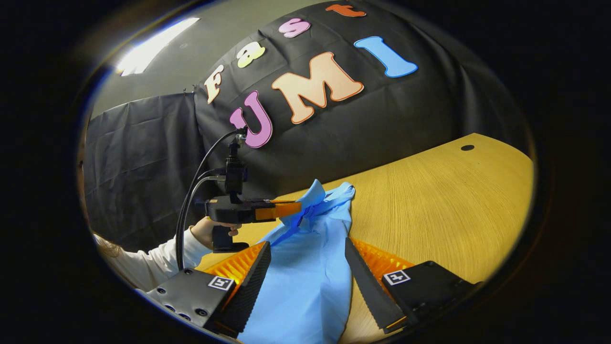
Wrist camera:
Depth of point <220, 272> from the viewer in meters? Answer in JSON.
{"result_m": 0.076}
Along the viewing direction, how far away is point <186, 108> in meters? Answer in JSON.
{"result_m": 0.825}
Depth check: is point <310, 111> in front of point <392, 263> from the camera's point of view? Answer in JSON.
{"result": false}
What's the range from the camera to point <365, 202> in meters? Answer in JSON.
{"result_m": 0.382}
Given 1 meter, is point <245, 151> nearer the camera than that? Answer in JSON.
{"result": true}
